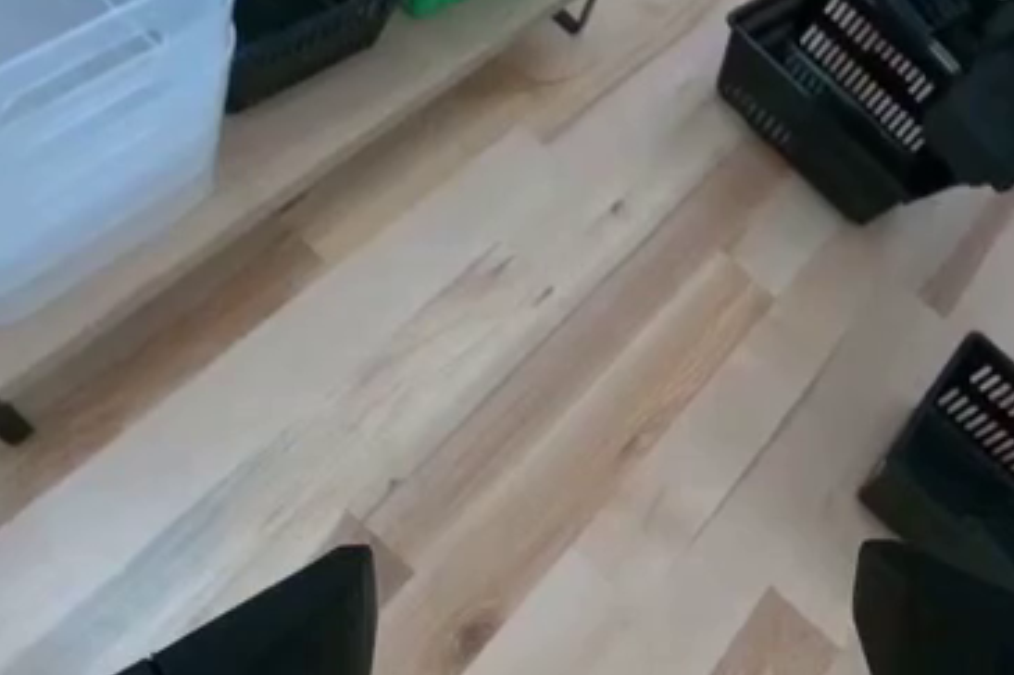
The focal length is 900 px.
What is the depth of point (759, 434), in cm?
48.1
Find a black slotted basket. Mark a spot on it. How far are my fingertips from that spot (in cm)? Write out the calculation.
Where the fingertips would meet: at (616, 586), depth ≈ 11.0 cm
Black slotted basket: at (832, 115), depth ≈ 51.5 cm
Ahead = object depth - fingertip depth = 51.5 - 11.0 = 40.5 cm
Right of the fingertips ≈ 16.1 cm
Down from the fingertips ≈ -19.9 cm
Distance = √(ahead² + right² + down²) = √(40.5² + 16.1² + (-19.9)²) = 47.9 cm
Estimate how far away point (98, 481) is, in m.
0.368
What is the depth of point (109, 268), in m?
0.359
